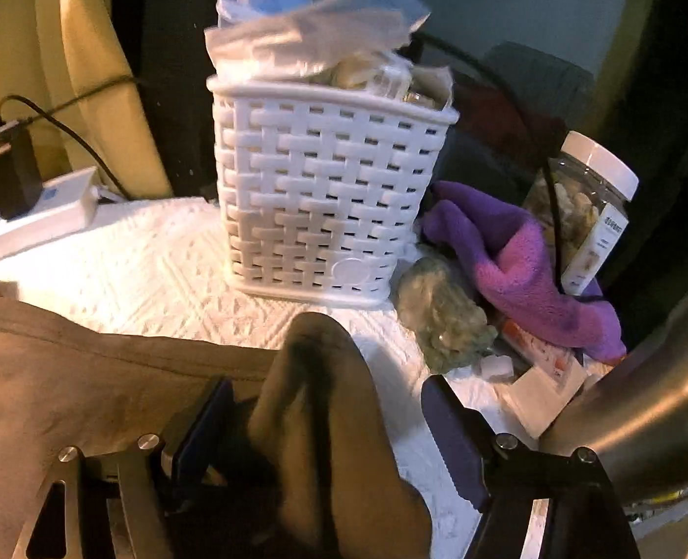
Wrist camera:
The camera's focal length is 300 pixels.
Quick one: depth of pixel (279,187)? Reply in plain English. The camera is 0.117 meters from pixel (279,187).
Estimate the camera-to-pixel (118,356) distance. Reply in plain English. Close to 0.112 meters.
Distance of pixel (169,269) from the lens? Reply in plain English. Depth: 0.164 meters.
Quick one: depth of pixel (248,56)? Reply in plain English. The depth is 0.081 meters.
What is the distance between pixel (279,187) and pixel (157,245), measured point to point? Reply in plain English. It's about 0.115 meters.
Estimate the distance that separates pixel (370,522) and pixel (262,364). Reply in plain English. They're about 0.084 meters apart.
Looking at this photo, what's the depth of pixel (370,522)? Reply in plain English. It's about 0.078 meters away.
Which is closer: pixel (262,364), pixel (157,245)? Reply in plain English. Pixel (262,364) is the nearer one.
